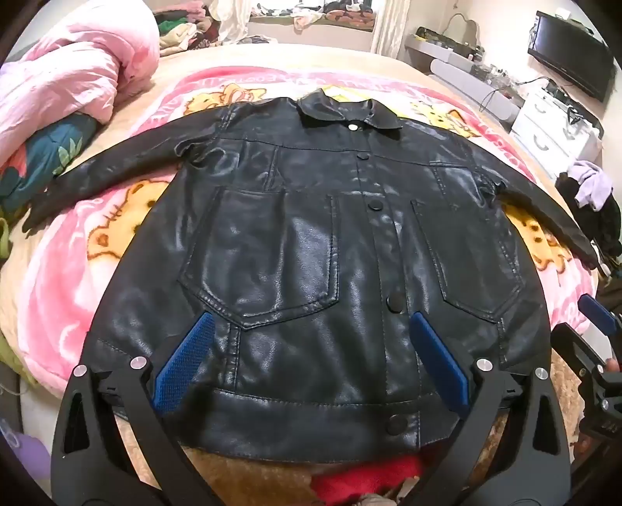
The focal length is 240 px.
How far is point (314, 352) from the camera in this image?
0.152 meters

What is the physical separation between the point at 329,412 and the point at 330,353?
0.137 feet

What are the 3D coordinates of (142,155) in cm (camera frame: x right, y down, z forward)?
(-25.0, -13.8, 27.2)

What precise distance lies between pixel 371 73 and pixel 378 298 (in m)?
0.990

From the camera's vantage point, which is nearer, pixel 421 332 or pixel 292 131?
pixel 421 332

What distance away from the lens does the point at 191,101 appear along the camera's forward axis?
1.467 ft

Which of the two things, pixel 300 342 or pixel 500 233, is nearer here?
pixel 300 342

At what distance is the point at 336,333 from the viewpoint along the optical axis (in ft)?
0.533

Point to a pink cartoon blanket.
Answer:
(58, 273)

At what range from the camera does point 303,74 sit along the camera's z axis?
612 millimetres

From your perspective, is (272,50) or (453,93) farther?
(272,50)

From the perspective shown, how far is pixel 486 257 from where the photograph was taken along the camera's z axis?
225mm

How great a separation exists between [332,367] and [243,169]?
245 mm

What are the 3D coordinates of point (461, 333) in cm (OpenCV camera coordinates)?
(13.1, 7.4, 16.9)

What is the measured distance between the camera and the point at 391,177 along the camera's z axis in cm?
30.3

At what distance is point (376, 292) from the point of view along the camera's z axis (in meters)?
0.185

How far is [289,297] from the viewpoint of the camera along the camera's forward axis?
0.569ft

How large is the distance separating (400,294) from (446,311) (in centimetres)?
4.7

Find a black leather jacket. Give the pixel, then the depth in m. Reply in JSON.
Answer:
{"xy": [311, 241], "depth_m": 0.206}
